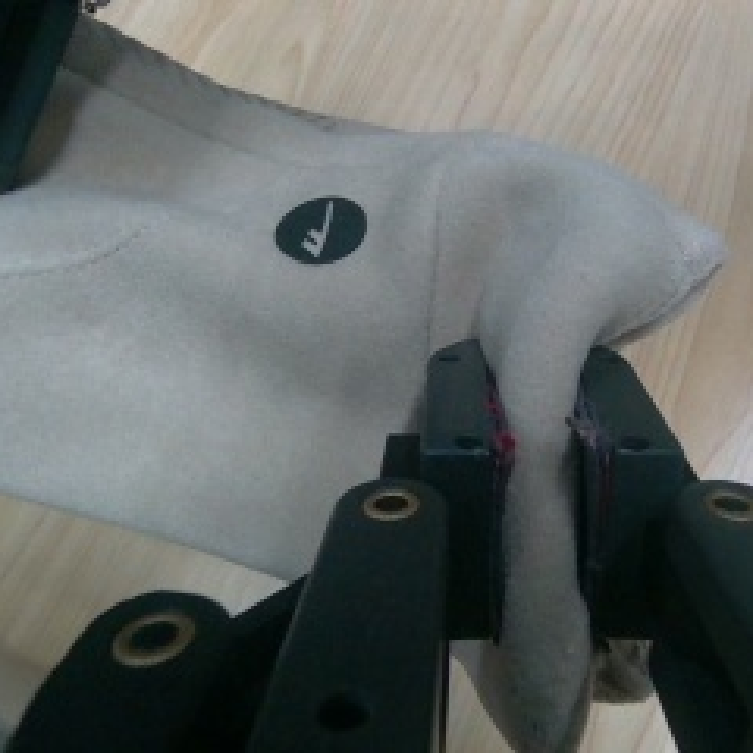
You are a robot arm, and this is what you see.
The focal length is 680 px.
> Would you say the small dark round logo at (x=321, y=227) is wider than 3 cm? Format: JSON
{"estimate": false}
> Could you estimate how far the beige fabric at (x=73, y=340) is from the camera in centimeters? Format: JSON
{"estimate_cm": 12.1}
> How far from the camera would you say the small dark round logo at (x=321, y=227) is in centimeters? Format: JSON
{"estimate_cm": 13.2}
